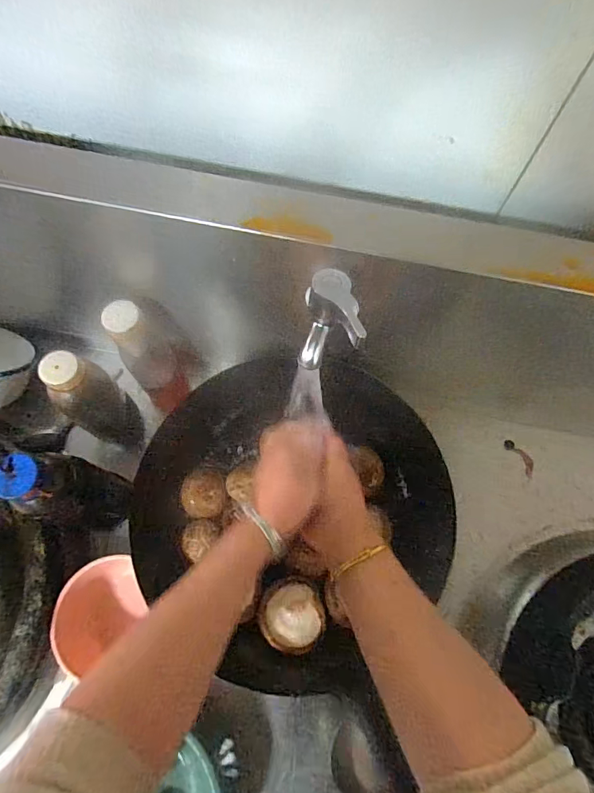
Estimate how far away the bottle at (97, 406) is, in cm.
51.5
